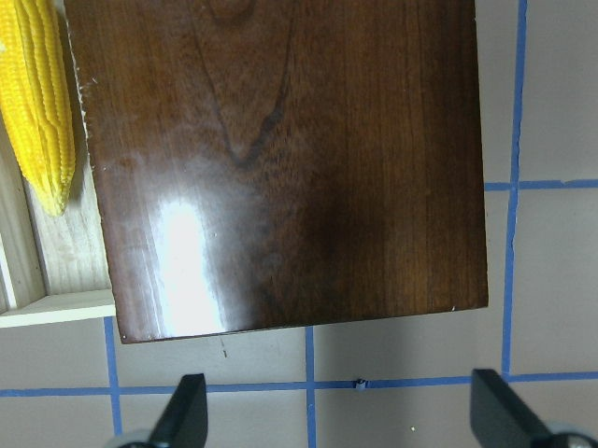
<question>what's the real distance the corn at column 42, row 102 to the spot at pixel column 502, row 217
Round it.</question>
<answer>48 centimetres</answer>
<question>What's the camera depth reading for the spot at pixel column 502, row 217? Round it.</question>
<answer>51 centimetres</answer>
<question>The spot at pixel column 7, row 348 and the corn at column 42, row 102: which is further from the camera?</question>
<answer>the spot at pixel column 7, row 348</answer>
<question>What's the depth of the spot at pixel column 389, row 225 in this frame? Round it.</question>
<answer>29 centimetres</answer>
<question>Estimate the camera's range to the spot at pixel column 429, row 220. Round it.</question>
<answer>29 centimetres</answer>
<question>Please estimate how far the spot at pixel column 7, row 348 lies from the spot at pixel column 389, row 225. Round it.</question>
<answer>50 centimetres</answer>
